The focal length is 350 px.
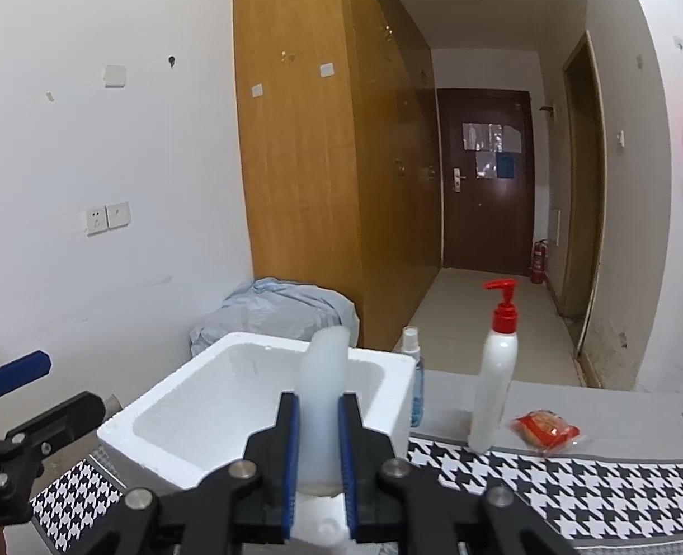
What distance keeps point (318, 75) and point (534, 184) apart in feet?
9.42

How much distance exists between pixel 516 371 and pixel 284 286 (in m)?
1.39

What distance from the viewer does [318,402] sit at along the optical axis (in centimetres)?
11.9

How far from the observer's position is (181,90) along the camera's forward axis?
1.17 m

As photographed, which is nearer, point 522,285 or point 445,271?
point 522,285

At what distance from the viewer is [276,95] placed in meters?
1.40

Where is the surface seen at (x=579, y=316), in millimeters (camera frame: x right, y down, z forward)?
(1950, 261, 2298)

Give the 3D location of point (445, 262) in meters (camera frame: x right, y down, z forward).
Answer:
(1.198, -0.186, 3.834)

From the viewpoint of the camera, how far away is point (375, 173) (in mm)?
1585

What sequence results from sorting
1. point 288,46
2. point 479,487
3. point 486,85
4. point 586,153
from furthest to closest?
point 486,85, point 586,153, point 288,46, point 479,487

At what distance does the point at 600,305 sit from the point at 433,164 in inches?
83.31

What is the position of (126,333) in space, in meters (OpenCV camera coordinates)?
(-0.772, 0.185, 1.049)

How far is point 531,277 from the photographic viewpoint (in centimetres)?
328.6

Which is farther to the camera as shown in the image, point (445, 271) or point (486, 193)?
point (445, 271)

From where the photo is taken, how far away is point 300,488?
0.10 meters

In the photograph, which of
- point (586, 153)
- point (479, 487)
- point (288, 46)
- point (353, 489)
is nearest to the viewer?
point (353, 489)

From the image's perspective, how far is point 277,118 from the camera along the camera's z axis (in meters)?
1.43

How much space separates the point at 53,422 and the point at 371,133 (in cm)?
159.8

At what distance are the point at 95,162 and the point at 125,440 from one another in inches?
43.51

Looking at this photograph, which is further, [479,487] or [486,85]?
[486,85]

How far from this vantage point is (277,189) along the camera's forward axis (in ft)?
5.04

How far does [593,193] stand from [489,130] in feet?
5.05

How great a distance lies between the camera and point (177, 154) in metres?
1.21
